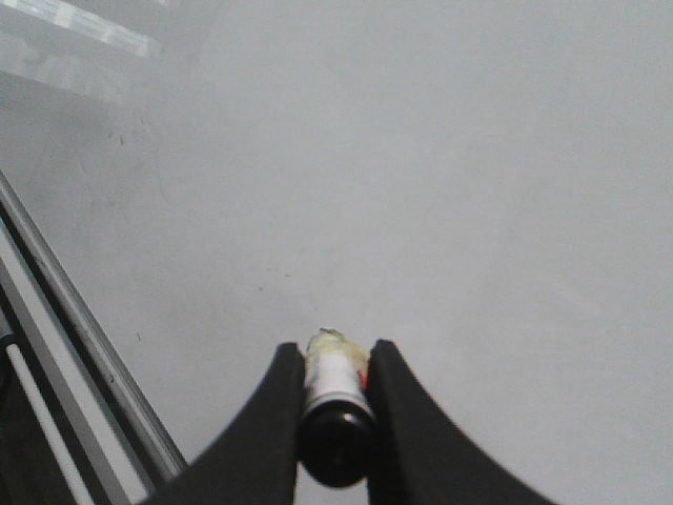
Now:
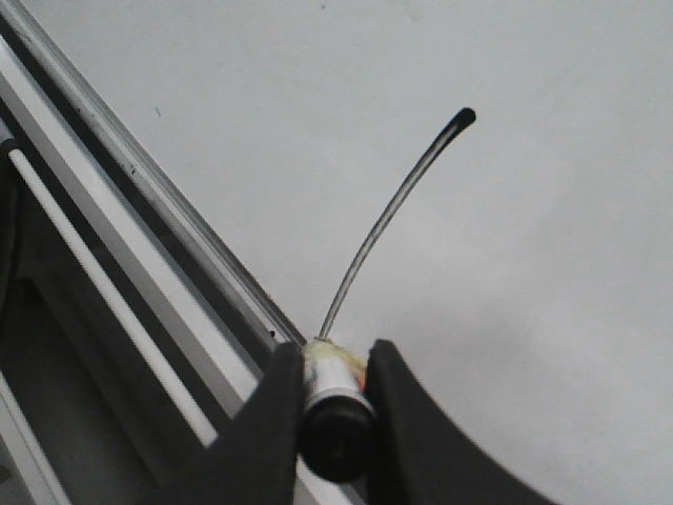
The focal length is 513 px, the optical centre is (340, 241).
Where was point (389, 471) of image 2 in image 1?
on the gripper
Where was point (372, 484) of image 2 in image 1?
on the gripper
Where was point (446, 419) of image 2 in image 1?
on the gripper
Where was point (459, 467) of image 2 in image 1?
on the gripper
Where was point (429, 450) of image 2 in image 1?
on the gripper
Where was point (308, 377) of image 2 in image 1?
on the gripper
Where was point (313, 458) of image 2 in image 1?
on the gripper
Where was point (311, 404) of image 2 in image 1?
on the gripper
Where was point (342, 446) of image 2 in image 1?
on the gripper
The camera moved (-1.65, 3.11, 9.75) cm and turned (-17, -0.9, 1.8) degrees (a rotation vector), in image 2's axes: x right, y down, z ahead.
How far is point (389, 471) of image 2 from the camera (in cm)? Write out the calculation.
Match in image 1: it moves with the camera, so can't triangulate
Depth by eye ≈ 7.8 cm
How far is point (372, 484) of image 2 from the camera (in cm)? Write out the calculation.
Match in image 1: it moves with the camera, so can't triangulate
Depth by eye ≈ 9.5 cm
